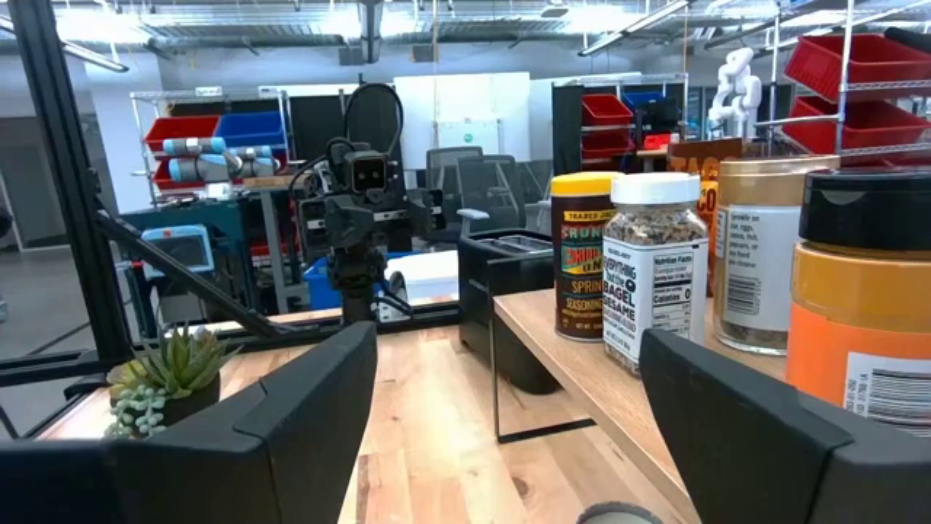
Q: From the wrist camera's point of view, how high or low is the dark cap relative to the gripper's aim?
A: That's 2.5 centimetres up, gripper frame.
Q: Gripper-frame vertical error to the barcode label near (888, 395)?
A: 2.7 centimetres down.
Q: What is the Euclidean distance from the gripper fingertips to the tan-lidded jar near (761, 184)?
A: It measures 21.4 centimetres.
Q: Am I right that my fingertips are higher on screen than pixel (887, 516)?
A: Yes.
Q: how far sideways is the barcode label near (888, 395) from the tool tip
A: My estimate is 11.1 centimetres to the right.
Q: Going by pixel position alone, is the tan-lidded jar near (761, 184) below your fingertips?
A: No.
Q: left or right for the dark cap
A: Right, judging by the image.
